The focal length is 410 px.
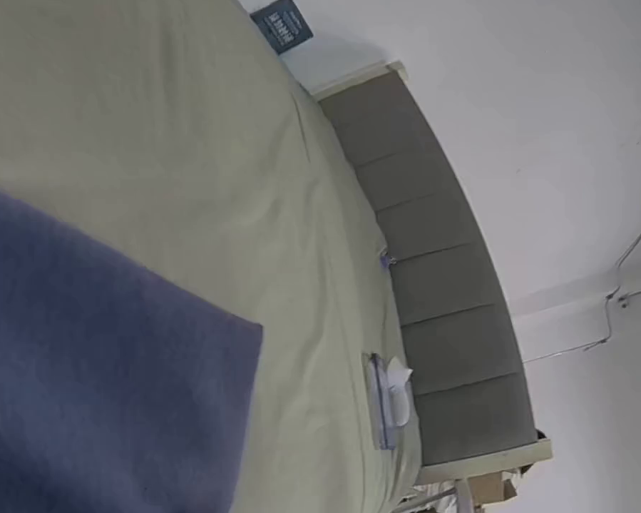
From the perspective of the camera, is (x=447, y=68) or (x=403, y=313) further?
(x=447, y=68)

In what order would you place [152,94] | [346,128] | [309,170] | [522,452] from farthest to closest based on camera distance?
[346,128]
[522,452]
[309,170]
[152,94]

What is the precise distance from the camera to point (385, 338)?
826 millimetres

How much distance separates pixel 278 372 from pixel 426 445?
74.1 centimetres

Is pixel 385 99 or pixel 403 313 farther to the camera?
pixel 385 99

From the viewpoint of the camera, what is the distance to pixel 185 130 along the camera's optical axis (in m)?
0.239

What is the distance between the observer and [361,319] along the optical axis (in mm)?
655

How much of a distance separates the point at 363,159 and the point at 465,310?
50.2cm

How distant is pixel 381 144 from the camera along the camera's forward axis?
1.187 meters

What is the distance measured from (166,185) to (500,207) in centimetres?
252.2

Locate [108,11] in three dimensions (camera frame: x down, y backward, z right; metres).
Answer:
(-0.159, -0.202, -0.111)

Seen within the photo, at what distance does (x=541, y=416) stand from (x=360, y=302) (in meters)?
4.289

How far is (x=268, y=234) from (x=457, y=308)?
75.2 cm

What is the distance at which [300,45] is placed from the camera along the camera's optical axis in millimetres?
1221

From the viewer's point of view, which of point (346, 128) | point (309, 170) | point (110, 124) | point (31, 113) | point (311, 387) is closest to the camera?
point (31, 113)

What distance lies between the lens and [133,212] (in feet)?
0.522

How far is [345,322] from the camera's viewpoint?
526 millimetres

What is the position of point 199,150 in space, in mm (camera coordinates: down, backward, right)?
(-70, -249, -73)

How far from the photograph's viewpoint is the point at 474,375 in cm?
90.0

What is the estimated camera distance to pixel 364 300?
0.737m

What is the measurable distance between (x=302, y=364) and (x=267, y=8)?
1107 mm

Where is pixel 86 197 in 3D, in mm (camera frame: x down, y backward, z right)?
(-26, -132, -83)

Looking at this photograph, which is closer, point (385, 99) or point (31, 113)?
point (31, 113)
